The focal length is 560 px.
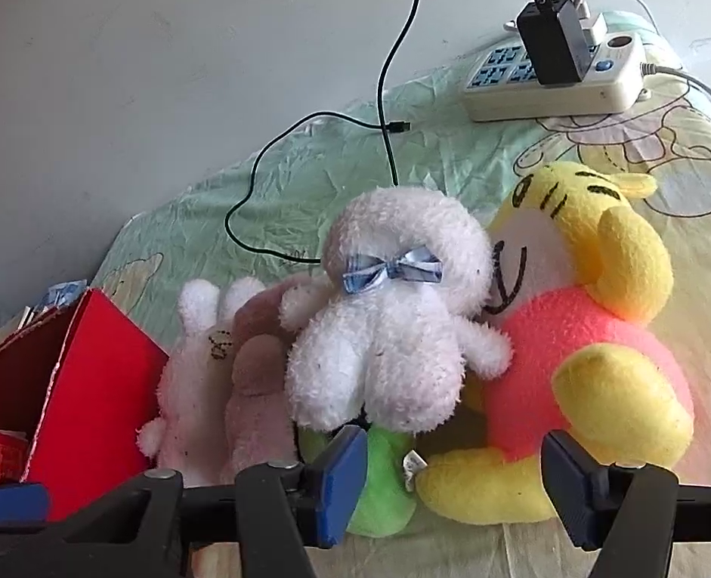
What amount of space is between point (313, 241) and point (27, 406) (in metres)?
0.317

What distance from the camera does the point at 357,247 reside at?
0.237 m

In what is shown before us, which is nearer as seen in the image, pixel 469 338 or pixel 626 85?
pixel 469 338

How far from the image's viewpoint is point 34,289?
0.970 metres

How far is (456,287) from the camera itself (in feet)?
0.760

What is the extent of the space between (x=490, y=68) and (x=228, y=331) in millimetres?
338

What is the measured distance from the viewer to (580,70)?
1.298 feet

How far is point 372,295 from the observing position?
22.4cm

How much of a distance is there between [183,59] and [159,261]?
250mm

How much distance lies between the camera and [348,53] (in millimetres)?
621

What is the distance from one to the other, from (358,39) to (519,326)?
0.490 meters

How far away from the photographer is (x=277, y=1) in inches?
22.94

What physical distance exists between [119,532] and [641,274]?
19.1 cm

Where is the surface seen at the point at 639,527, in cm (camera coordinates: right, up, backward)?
(3.9, -3.4, -6.7)

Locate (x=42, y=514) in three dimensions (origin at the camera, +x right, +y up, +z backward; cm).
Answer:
(-14.5, -9.7, -20.9)

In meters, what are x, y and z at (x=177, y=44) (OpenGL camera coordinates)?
(-0.231, 0.297, -0.628)

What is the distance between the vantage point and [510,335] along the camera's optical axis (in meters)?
0.229

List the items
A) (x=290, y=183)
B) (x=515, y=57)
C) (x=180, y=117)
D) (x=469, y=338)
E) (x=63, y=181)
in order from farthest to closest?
(x=63, y=181)
(x=180, y=117)
(x=290, y=183)
(x=515, y=57)
(x=469, y=338)

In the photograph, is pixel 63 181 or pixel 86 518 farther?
pixel 63 181

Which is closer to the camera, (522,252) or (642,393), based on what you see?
(642,393)

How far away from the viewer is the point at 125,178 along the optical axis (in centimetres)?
77.9

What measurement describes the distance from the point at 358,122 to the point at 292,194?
106mm

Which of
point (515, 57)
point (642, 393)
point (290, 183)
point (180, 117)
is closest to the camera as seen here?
point (642, 393)
